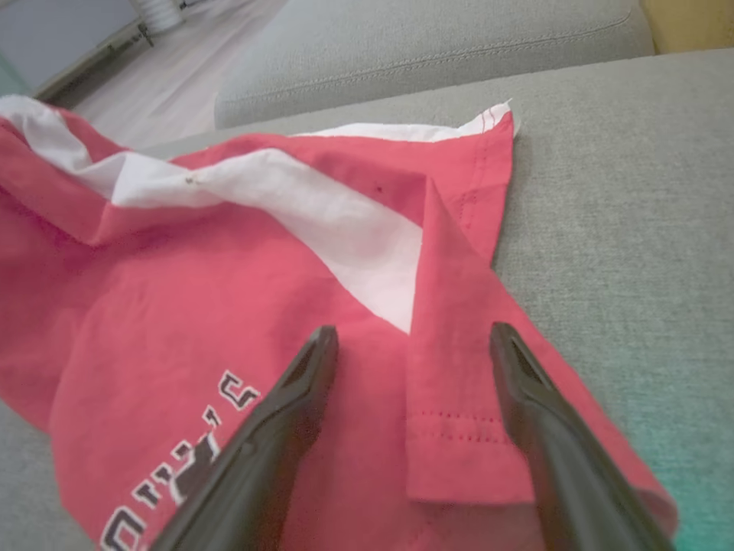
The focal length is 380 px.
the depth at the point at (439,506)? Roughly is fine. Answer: Looks like 0.08m.
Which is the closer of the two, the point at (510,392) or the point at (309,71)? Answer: It looks like the point at (510,392) is nearer.
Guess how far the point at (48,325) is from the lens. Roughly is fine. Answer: Depth: 0.17m.
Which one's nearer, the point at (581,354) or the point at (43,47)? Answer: Going with the point at (581,354).
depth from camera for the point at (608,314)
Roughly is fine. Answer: The point at (608,314) sits about 0.11m away.
